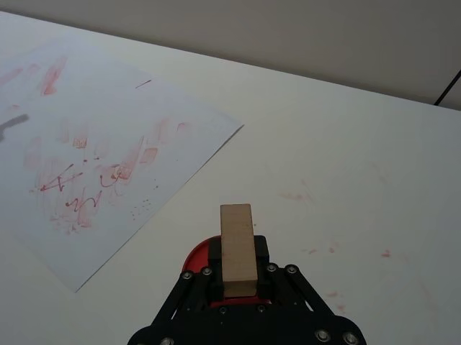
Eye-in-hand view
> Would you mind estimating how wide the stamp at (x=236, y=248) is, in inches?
0.7in.
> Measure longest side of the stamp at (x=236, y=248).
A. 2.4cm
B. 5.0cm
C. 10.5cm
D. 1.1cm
B
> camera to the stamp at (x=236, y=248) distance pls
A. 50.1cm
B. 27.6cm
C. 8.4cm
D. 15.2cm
D
